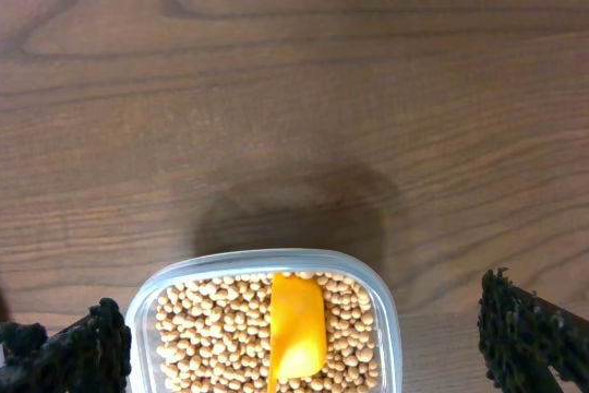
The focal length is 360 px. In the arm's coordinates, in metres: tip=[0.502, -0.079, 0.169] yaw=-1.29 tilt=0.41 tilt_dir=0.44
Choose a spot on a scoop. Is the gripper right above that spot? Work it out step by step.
Scoop: pixel (299, 340)
Going straight down, the gripper lands at: (304, 249)
Gap right in the picture ≈ -0.002 m
Gap up in the picture ≈ -0.051 m
Picture right, in the arm's axes = (cos(yaw), sin(yaw)) = (cos(-1.29), sin(-1.29)) = (0.277, -0.961)
Picture up, in the arm's axes = (-sin(yaw), cos(yaw)) = (0.961, 0.277)
Move = gap right · picture right + gap up · picture up = -0.002 · (0.277, -0.961) + (-0.051) · (0.961, 0.277) = (-0.050, -0.012) m
Target = tip + move = (0.502, -0.079) + (-0.050, -0.012) = (0.452, -0.091) m
Distance to move = √((-0.050)² + (-0.012)²) = 0.051 m
Lined up (within 0.02 m)? 0.051 ≥ 0.02, so no
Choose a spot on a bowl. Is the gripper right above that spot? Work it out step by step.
Bowl: pixel (287, 260)
Going straight down, the gripper lands at: (304, 249)
Gap right in the picture ≈ -0.010 m
Gap up in the picture ≈ -0.005 m
Picture right, in the arm's axes = (cos(yaw), sin(yaw)) = (cos(-1.29), sin(-1.29)) = (0.277, -0.961)
Picture up, in the arm's axes = (-sin(yaw), cos(yaw)) = (0.961, 0.277)
Move = gap right · picture right + gap up · picture up = -0.010 · (0.277, -0.961) + (-0.005) · (0.961, 0.277) = (-0.008, 0.008) m
Target = tip + move = (0.502, -0.079) + (-0.008, 0.008) = (0.494, -0.071) m
Distance to move = √((-0.008)² + 0.008²) = 0.011 m
Lined up (within 0.02 m)? 0.011 < 0.02, so yes
